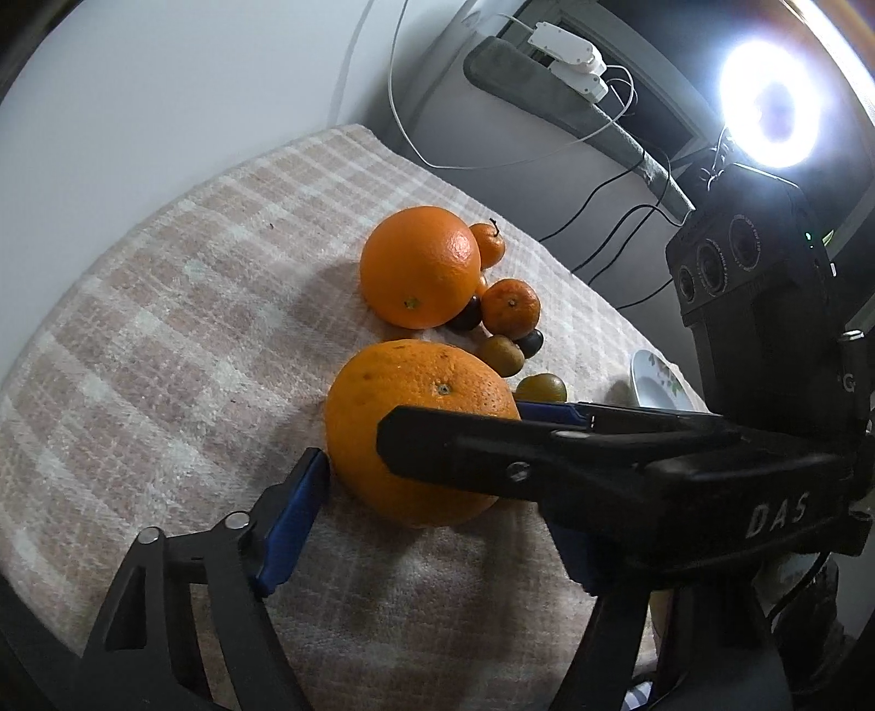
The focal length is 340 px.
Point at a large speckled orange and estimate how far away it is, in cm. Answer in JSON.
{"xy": [420, 257], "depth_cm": 14.7}
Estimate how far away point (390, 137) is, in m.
0.441
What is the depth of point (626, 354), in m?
0.339
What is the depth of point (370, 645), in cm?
9.0
